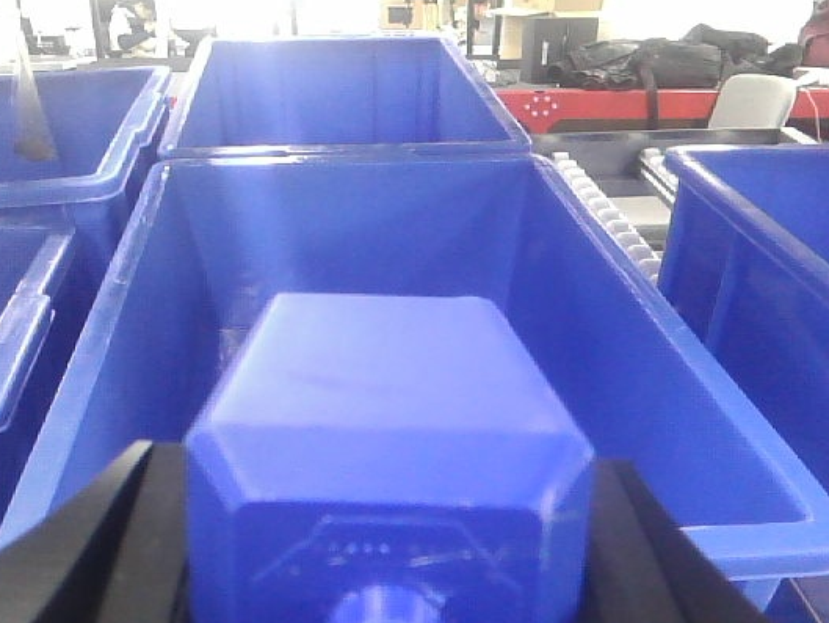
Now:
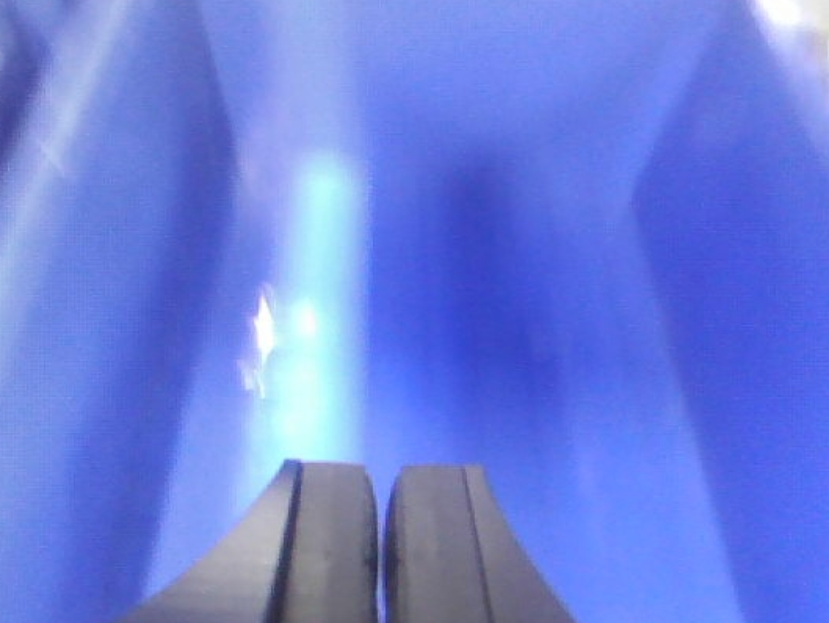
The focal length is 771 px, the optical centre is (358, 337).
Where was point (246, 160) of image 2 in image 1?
[227, 316]
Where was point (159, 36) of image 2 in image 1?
[167, 225]
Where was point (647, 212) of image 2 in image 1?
[516, 316]
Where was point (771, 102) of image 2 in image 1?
[559, 219]
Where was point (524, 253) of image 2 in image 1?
hidden
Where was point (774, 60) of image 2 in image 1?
[556, 196]
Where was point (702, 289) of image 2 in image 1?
[551, 348]
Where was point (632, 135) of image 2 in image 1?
[494, 267]
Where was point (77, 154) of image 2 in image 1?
[128, 274]
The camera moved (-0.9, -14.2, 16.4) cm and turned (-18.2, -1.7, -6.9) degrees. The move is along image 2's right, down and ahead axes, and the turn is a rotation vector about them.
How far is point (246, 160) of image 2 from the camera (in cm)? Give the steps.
Match in image 1: (227, 316)
Lens distortion: small
With the camera's turn undone = (227, 316) rotated by (18.2, 1.7, 6.9) degrees = (262, 46)
Disparity in y = 46 − 160 = -114 px
Pixels from centre = 46 − 337 = -291 px
Depth = (focal length × move down − pixels from centre × move ahead) / disparity = (771 × (-14.2) − (-291) × 16.4) / (-114) = (-10948.2 − (-4772.4)) / (-114) = -6175.8 / (-114) = 54.2 cm
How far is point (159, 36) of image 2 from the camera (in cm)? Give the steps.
Match in image 1: (167, 225)
Lens distortion: small
With the camera's turn undone = (167, 225) rotated by (18.2, 1.7, 6.9) degrees = (204, -69)
Disparity in y = -69 − 36 = -105 px
Pixels from centre = -69 − 337 = -406 px
Depth = (focal length × move down − pixels from centre × move ahead) / disparity = (771 × (-14.2) − (-406) × 16.4) / (-105) = (-10948.2 − (-6658.4)) / (-105) = -4289.8 / (-105) = 40.9 cm
